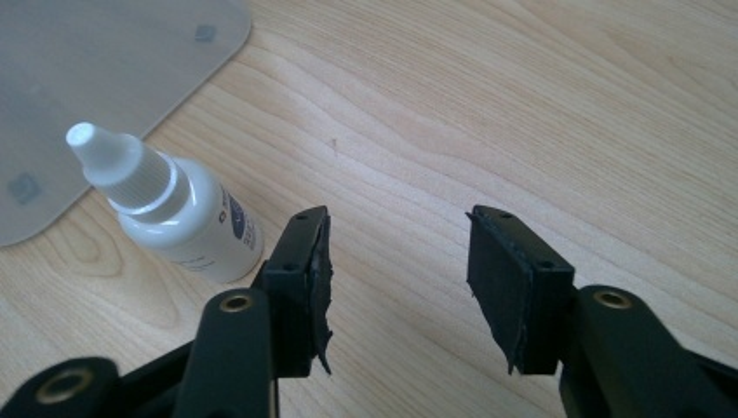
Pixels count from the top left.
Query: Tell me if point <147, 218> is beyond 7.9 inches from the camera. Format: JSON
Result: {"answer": false}
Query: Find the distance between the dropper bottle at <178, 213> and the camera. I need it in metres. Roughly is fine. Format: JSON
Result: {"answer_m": 0.11}
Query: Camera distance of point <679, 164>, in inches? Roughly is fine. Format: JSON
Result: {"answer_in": 6}
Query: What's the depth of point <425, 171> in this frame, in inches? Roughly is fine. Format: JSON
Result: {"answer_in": 7}
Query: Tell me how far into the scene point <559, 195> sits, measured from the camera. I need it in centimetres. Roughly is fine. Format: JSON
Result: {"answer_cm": 16}
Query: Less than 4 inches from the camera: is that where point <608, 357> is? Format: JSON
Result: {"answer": true}
